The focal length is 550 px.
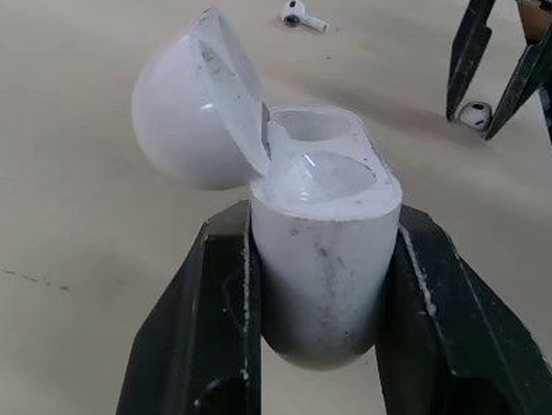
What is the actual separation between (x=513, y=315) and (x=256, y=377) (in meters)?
0.032

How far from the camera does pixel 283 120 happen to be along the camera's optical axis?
9.4 centimetres

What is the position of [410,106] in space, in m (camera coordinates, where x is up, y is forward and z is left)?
(0.054, 0.295, -0.072)

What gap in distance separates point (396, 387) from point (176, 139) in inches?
1.66

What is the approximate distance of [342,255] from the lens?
68mm

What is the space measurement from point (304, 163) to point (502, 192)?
202 millimetres

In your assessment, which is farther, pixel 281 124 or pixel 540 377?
pixel 281 124

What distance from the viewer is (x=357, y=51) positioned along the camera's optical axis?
1.090 feet

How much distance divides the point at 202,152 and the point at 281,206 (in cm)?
1.2

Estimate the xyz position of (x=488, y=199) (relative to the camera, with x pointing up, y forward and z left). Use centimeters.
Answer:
(0.4, 24.7, -9.4)

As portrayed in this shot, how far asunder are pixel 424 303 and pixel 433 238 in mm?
13

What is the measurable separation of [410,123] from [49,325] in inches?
7.92

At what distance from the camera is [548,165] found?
0.281 meters

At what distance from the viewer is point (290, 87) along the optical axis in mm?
280

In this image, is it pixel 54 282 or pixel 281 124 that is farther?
pixel 54 282

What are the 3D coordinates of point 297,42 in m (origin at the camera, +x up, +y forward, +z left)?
(0.096, 0.321, -0.012)

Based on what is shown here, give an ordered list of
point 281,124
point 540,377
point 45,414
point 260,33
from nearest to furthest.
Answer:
1. point 540,377
2. point 281,124
3. point 45,414
4. point 260,33

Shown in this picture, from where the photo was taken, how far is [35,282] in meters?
0.154

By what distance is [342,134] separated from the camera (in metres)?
0.093

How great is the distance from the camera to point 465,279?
70mm

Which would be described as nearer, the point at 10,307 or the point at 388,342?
the point at 388,342

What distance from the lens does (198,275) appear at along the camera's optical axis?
72mm

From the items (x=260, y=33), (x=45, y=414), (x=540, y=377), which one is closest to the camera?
(x=540, y=377)
